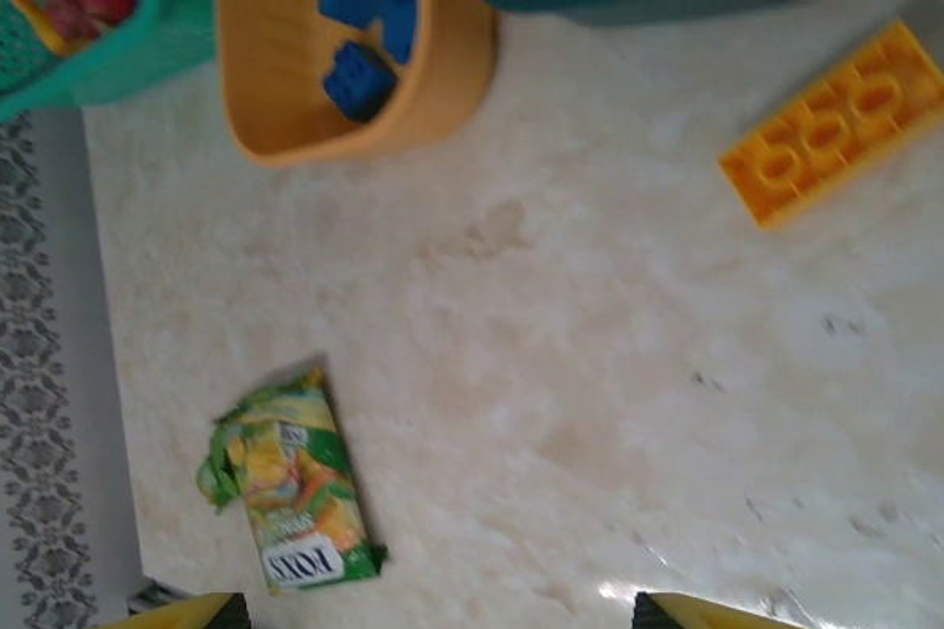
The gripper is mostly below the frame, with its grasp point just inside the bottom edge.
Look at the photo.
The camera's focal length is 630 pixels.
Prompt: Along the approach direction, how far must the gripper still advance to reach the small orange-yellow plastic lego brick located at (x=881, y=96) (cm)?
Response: Approx. 14.8 cm

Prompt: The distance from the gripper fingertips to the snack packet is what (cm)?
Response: Approx. 35.9 cm

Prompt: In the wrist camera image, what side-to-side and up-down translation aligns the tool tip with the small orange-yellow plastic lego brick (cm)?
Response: 14.0 cm to the right, 7.1 cm up

